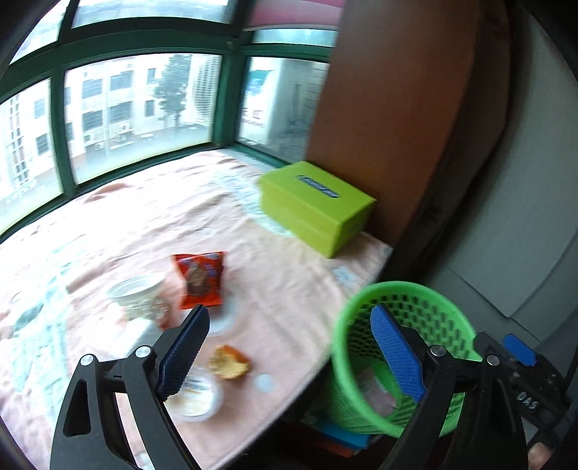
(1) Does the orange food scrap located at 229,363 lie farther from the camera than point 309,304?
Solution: Nope
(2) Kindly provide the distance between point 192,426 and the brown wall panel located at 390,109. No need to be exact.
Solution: About 60 cm
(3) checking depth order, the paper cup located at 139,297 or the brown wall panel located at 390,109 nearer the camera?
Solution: The paper cup
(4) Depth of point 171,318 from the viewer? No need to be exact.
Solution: About 27 cm
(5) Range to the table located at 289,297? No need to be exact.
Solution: About 34 cm
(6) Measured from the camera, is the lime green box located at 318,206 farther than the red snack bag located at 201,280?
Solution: Yep
